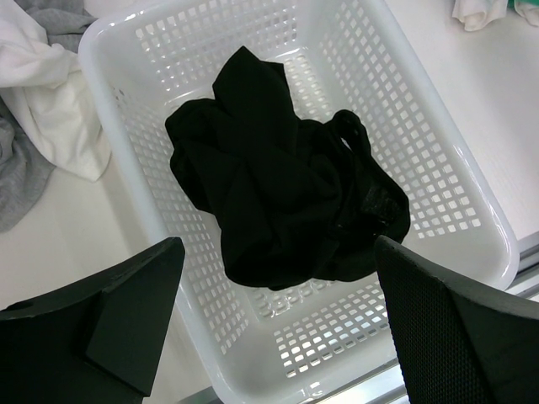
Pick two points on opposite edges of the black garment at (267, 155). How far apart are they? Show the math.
Actual span ≈ 23.5 cm
Edge pixels: (219, 75), (343, 281)
Span in the image = √((343 - 219)² + (281 - 75)²) = 240 px
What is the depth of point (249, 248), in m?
0.25
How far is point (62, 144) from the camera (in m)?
0.34
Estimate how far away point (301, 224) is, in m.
0.25
